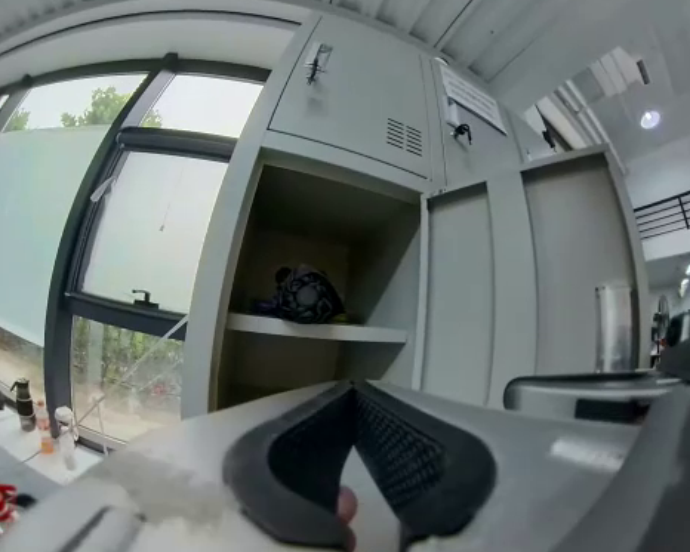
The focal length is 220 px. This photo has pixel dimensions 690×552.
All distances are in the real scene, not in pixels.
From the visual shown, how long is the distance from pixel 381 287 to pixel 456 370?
243 millimetres

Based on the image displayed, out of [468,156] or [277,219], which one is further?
[277,219]

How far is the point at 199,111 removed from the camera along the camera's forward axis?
0.902 meters

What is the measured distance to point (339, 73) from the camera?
30.1 centimetres

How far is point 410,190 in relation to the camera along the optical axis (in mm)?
312

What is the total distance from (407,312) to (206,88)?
5.204 ft

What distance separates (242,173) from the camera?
0.236m

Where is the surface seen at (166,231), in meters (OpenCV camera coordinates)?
(-0.742, -0.177, 0.773)

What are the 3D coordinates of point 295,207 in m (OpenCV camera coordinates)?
(-0.105, -0.144, 0.453)

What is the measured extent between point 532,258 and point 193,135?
1.276 m

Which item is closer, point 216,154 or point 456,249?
point 456,249

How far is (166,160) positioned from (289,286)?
108.0 centimetres

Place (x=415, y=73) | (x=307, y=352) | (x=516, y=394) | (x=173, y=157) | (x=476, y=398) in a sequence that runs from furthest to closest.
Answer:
1. (x=173, y=157)
2. (x=307, y=352)
3. (x=415, y=73)
4. (x=476, y=398)
5. (x=516, y=394)

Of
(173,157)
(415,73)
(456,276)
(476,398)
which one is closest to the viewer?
(476,398)

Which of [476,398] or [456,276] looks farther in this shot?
[456,276]

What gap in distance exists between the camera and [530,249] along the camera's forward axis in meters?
0.193

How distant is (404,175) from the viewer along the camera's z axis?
30.9 cm

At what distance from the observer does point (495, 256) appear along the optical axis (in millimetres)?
225

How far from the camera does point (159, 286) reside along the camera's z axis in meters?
0.755

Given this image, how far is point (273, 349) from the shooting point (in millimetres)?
588

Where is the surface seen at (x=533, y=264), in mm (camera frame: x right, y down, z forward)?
(193, -10, 189)

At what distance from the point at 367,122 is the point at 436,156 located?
0.428 ft

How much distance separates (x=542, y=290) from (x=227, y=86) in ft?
5.397
